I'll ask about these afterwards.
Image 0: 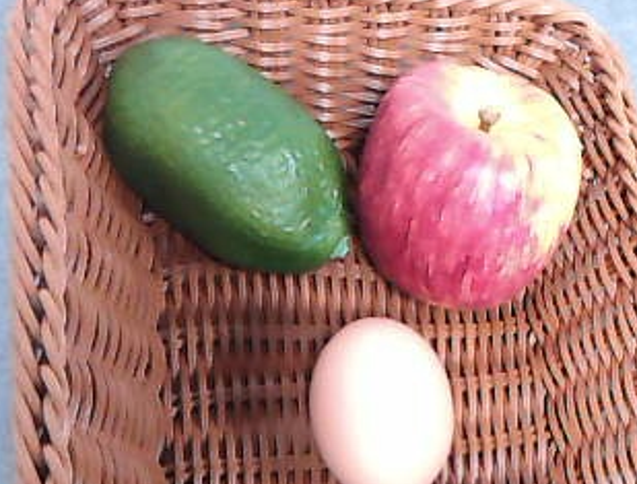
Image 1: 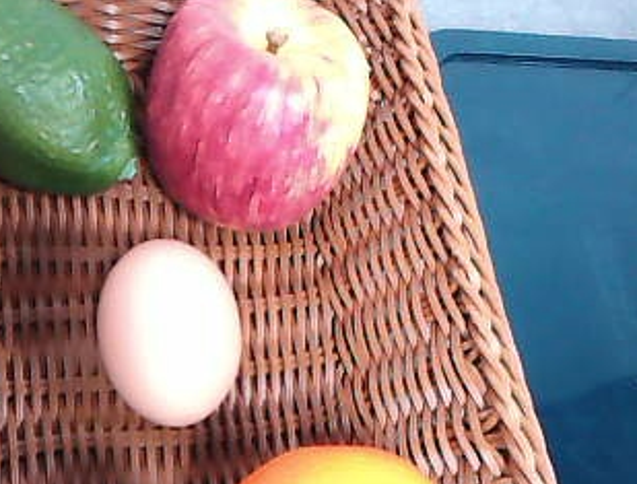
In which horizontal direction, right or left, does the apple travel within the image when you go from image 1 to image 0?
Right.
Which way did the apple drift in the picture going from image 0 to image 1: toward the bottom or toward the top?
Toward the top.
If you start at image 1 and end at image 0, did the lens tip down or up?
Up.
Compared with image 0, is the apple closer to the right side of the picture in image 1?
No.
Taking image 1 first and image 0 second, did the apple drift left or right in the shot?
Right.
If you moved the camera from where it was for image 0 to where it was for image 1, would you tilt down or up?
Down.
